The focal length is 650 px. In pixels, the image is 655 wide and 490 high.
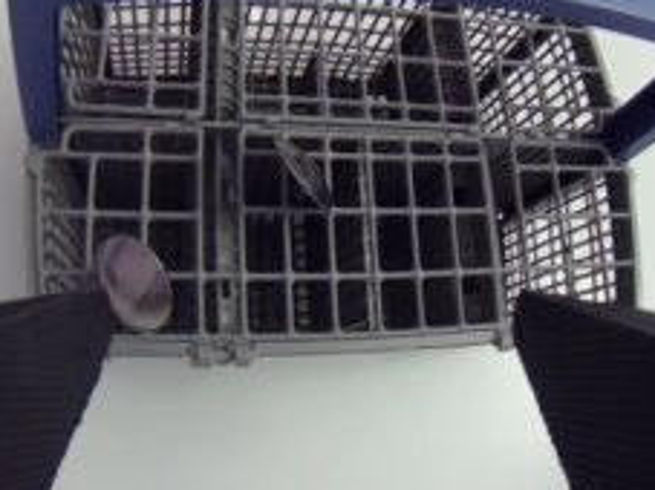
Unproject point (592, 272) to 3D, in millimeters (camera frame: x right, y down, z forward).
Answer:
(104, 13, 244)

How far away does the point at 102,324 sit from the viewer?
4.32 inches

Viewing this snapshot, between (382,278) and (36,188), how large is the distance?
11.6cm

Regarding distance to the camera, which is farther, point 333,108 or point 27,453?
point 333,108

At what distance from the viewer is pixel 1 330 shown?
7.5cm

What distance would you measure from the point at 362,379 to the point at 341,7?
0.183 m

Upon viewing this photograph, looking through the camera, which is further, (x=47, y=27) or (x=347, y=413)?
(x=347, y=413)

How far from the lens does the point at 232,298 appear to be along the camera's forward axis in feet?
0.668

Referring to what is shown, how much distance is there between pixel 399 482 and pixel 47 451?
0.844 feet

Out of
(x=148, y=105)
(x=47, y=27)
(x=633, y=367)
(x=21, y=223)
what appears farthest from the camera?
(x=21, y=223)

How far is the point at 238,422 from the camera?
1.005ft

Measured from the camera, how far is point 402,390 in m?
0.328

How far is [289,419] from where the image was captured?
31.2 cm

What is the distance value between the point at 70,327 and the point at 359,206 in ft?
0.444

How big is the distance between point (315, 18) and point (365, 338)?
0.380 feet

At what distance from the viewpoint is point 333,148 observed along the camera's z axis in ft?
0.727

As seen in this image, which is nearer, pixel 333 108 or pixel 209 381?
pixel 333 108

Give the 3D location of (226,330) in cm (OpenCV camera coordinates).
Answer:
(-3.1, 2.7, 19.9)

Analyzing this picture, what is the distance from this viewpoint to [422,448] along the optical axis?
32.4 centimetres

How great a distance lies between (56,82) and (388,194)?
11.6 cm

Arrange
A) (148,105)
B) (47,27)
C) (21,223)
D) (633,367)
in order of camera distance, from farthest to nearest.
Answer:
(21,223)
(148,105)
(47,27)
(633,367)

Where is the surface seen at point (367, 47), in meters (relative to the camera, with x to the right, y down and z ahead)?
(0.015, -0.073, 0.236)

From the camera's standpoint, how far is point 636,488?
7.2cm
